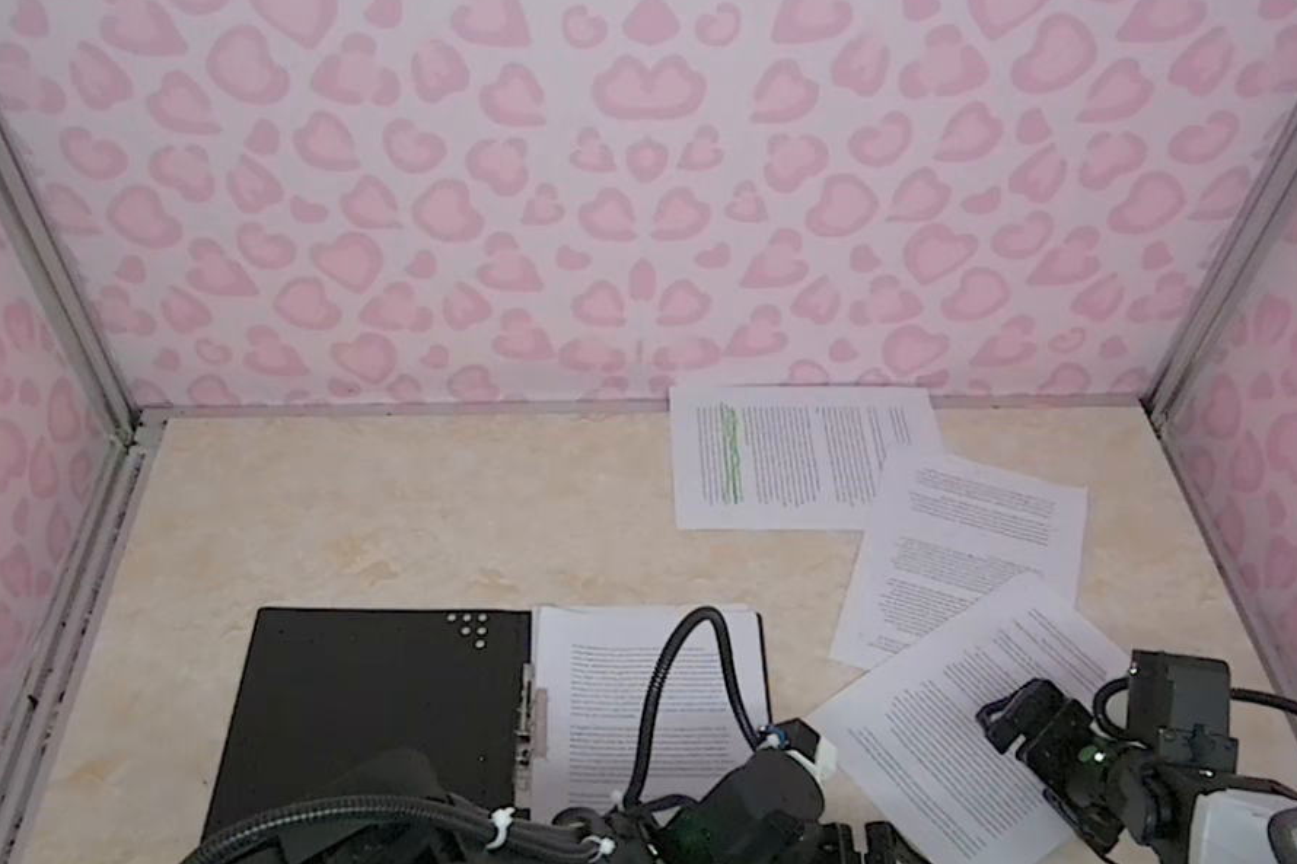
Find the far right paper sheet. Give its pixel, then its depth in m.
(955, 547), 1.110 m
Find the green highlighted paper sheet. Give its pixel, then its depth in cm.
(743, 459), 119.0 cm
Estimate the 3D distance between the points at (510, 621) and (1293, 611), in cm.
76.8
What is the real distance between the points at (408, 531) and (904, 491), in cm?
52.3
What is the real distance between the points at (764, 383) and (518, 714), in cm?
50.0
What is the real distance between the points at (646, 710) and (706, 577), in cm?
38.3
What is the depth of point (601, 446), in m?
1.21
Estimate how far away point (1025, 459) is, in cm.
120.1
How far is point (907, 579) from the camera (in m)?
1.09
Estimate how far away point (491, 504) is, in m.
1.15
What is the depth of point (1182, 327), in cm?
119.3
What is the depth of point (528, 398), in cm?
126.4
